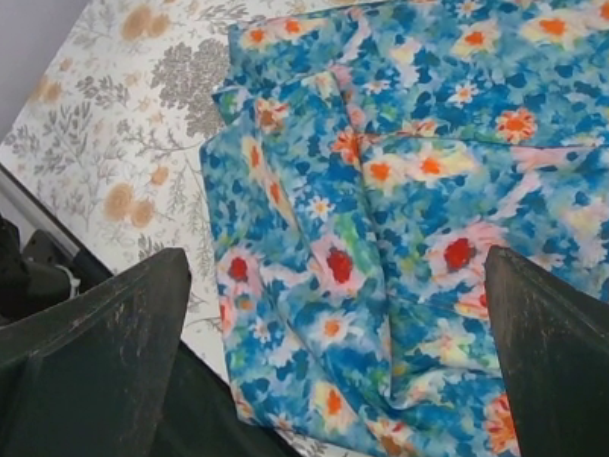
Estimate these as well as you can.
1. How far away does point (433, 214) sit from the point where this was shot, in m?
0.402 m.
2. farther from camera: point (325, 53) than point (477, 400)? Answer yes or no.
Yes.
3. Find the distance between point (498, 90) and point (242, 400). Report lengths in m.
0.279 m.
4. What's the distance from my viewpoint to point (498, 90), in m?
0.401 m.
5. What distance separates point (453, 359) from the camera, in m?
0.374 m.
